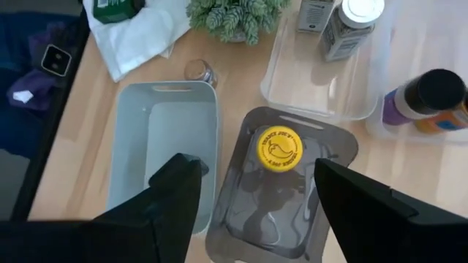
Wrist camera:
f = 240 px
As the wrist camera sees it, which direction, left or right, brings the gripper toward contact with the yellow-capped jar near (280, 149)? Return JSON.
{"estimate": "right"}
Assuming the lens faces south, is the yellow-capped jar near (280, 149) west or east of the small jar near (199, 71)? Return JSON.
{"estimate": "west"}
